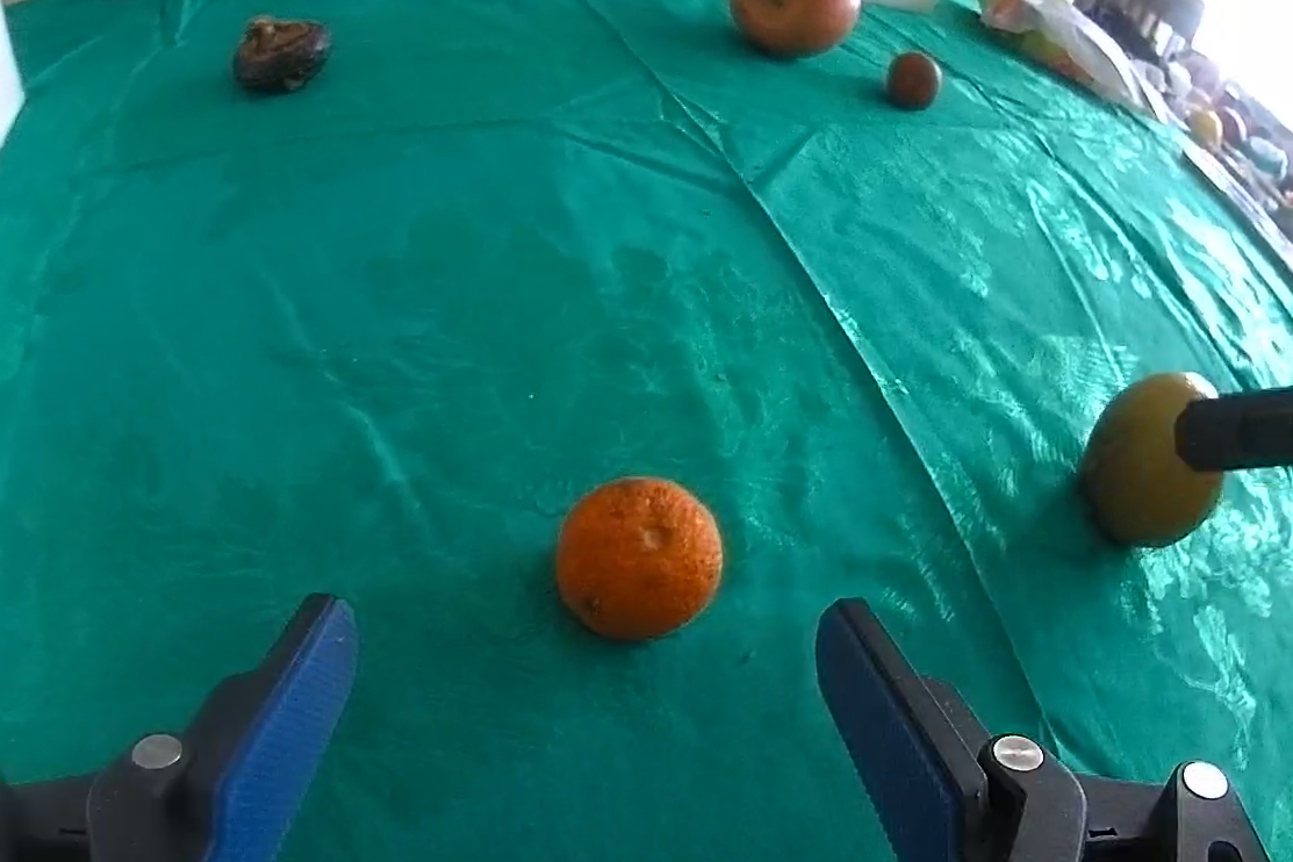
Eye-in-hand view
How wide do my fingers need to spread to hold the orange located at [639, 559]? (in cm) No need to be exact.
3
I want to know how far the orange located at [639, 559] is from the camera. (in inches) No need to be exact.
5
